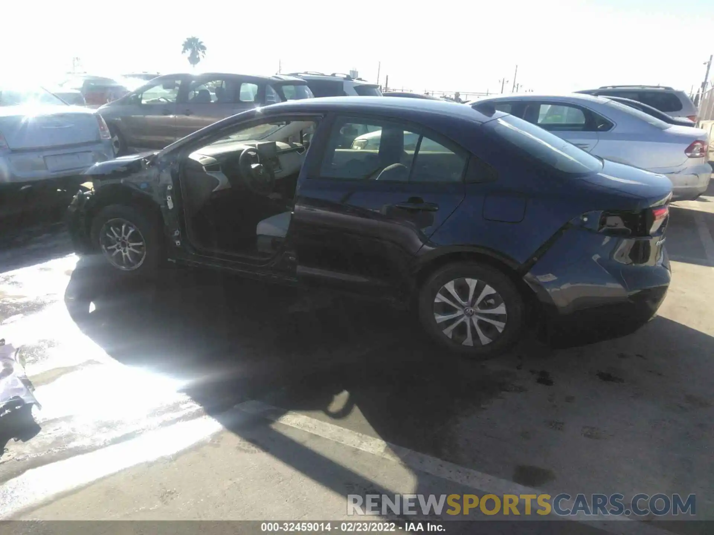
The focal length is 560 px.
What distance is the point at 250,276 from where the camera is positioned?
4238 millimetres

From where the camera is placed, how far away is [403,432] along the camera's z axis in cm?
291

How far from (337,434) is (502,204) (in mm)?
1619

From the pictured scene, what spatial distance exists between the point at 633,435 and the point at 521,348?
3.38ft

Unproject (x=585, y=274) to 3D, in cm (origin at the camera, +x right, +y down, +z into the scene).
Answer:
(131, 4, 318)

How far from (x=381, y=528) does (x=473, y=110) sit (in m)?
2.77

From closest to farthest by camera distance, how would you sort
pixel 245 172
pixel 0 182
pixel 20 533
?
1. pixel 20 533
2. pixel 245 172
3. pixel 0 182

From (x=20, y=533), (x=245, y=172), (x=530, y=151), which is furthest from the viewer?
(x=245, y=172)

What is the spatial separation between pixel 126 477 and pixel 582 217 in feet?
8.97

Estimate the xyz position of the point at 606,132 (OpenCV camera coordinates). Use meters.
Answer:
(3.09, -1.67, 6.89)

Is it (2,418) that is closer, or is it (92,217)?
(2,418)

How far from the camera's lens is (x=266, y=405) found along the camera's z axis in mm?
3143

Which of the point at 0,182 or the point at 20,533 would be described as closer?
the point at 20,533

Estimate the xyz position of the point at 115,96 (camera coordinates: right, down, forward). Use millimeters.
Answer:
(-7581, -5395, 17484)

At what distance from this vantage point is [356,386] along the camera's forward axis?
334cm

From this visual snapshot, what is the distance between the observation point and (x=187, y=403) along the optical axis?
3156 mm

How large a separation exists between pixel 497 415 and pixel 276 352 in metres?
1.49

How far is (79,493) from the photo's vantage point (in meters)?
2.48

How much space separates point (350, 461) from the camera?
2.70 meters

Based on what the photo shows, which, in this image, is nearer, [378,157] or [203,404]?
[203,404]

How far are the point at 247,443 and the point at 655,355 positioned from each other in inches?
107

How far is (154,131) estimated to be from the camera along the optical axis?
10.6m

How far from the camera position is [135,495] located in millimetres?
2469
